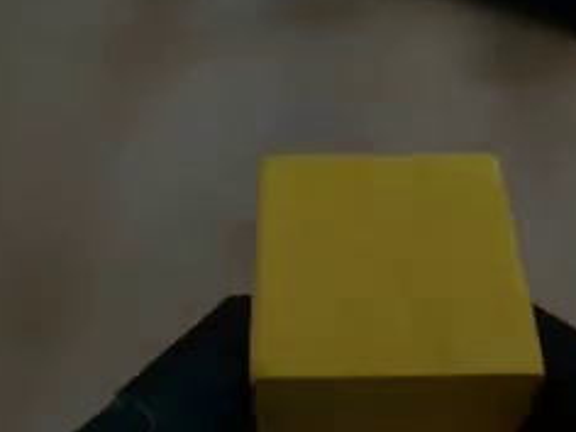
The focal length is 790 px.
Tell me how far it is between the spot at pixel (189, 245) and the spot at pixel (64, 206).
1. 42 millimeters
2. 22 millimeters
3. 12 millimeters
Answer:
1. 42 millimeters
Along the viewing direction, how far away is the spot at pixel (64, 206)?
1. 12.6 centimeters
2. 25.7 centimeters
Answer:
2. 25.7 centimeters
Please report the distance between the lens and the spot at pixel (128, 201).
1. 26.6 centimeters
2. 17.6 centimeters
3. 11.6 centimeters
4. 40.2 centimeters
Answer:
1. 26.6 centimeters
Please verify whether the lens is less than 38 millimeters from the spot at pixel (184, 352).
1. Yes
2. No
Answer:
2. No
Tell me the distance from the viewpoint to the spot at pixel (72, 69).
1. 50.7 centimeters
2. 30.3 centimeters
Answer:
2. 30.3 centimeters
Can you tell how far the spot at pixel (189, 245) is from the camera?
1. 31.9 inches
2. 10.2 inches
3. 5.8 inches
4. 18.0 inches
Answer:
2. 10.2 inches
